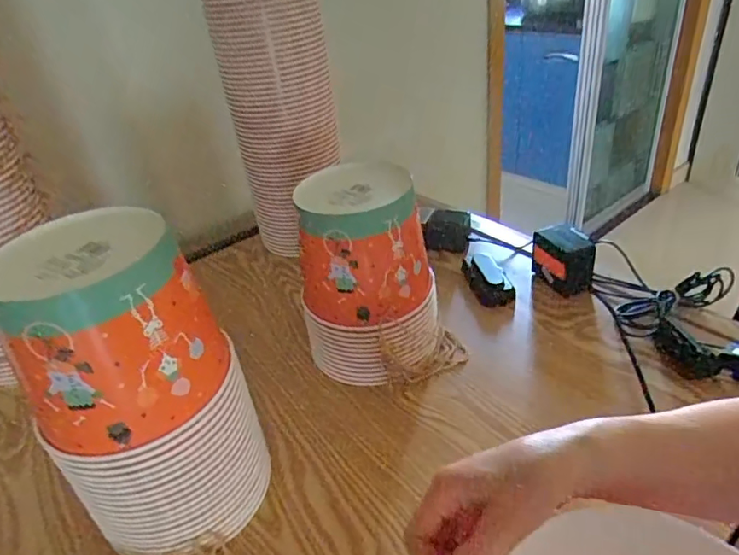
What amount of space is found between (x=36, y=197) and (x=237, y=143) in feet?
1.12

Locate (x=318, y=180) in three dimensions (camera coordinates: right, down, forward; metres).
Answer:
(-0.058, -0.110, 0.597)

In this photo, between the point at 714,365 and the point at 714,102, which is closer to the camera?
the point at 714,365

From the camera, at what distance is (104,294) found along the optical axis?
0.35 metres

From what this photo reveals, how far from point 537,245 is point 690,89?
6.508 feet

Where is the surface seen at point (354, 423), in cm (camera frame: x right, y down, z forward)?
(-1.7, 16.2, 58.7)

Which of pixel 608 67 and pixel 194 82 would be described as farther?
pixel 608 67

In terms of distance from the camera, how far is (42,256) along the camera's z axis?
0.39 meters

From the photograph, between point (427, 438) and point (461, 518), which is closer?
point (461, 518)

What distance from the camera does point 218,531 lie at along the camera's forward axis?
466mm

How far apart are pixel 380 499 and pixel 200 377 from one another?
0.713 ft

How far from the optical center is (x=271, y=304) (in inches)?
31.59

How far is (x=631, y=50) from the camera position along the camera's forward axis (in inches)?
69.42

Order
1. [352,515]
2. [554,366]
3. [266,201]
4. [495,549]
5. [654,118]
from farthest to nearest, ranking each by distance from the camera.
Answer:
[654,118]
[266,201]
[554,366]
[352,515]
[495,549]

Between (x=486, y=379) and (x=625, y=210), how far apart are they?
2.33 metres

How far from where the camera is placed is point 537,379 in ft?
2.02

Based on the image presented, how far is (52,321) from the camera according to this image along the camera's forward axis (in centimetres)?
33.7

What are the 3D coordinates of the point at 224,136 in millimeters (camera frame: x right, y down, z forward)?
(-249, -243, 905)

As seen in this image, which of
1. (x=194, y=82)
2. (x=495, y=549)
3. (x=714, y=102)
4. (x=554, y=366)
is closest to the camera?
(x=495, y=549)

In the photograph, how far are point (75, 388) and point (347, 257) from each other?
0.27 metres

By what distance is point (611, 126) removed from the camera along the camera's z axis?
79.95 inches

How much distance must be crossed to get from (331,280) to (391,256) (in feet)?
0.23

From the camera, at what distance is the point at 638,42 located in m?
1.77
